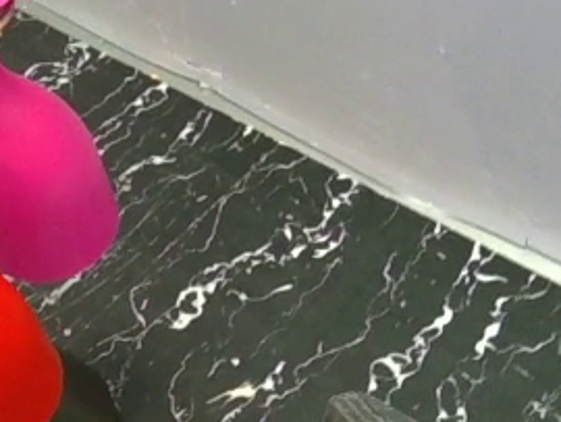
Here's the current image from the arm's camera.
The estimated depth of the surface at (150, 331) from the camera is 623 millimeters.
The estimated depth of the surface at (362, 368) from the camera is 597 millimeters.
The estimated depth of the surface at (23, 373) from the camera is 359 millimeters.
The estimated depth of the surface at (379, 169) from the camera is 712 millimeters.
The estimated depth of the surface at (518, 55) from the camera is 587 millimeters.
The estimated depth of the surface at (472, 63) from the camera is 611 millimeters.
